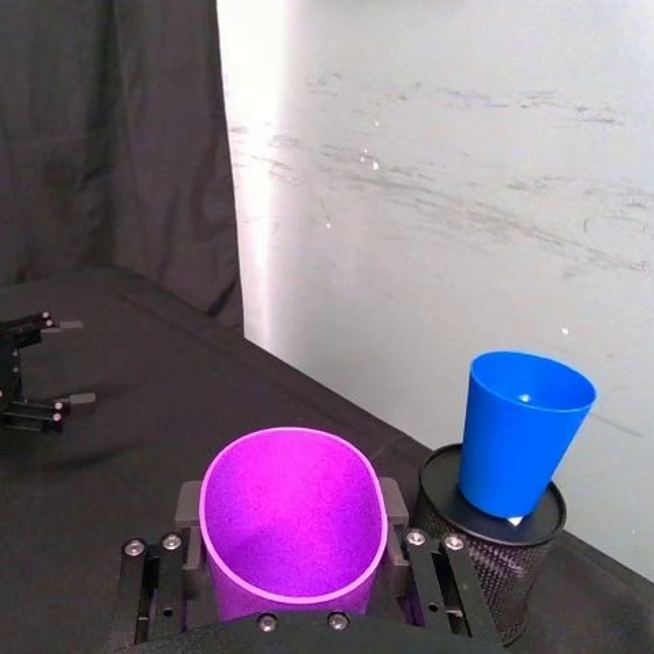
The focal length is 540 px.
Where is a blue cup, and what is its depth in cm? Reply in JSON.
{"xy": [527, 408], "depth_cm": 26.5}
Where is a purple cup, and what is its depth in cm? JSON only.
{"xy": [292, 500], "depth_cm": 17.0}
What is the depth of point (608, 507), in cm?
66.1
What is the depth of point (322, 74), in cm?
83.1
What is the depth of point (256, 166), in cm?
102.0
